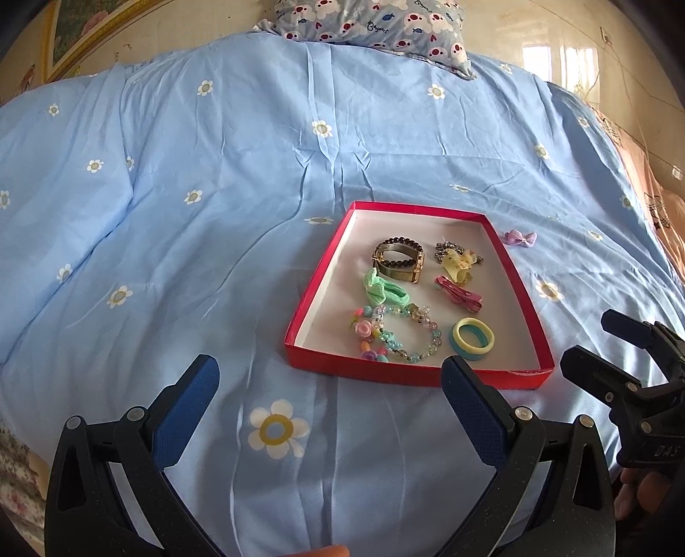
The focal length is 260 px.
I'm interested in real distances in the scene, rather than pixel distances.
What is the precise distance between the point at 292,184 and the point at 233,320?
368mm

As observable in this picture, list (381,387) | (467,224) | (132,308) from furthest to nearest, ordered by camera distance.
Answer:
1. (467,224)
2. (132,308)
3. (381,387)

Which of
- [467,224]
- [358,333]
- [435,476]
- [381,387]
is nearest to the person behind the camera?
[435,476]

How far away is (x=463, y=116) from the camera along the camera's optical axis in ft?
1.66

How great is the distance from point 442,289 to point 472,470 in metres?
0.18

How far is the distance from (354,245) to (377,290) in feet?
0.36

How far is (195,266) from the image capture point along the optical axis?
1.055ft

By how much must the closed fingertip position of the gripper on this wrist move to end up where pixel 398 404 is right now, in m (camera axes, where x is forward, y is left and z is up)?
(0.036, -0.048, -0.051)

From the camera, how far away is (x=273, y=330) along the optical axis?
225 mm

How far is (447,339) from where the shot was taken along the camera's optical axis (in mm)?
207

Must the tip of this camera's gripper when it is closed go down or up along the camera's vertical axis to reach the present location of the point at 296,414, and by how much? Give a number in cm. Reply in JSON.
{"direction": "down", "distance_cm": 5.9}

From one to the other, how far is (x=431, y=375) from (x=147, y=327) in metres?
0.29

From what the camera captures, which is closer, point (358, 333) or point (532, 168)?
point (358, 333)

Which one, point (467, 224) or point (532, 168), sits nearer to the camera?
point (467, 224)

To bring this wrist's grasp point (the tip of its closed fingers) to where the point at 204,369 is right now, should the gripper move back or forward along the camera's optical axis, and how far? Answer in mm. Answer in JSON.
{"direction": "back", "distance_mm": 41}

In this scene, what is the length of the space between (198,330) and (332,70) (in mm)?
622

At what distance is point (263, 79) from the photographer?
0.46 meters

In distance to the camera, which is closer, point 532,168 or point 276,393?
point 276,393

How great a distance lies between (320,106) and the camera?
50.2cm

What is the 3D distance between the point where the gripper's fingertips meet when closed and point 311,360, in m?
0.06

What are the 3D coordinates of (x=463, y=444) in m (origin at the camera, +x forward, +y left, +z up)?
(0.132, -0.087, -0.106)

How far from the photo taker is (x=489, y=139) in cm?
50.2

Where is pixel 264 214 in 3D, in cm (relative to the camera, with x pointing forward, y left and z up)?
(45.1, 11.6, 11.9)

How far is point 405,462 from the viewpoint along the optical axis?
0.13m

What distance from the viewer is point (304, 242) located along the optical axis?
0.33 m

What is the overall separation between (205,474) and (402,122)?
690 millimetres

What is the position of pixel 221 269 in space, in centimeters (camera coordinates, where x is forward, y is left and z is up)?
(30.2, 13.1, 1.5)
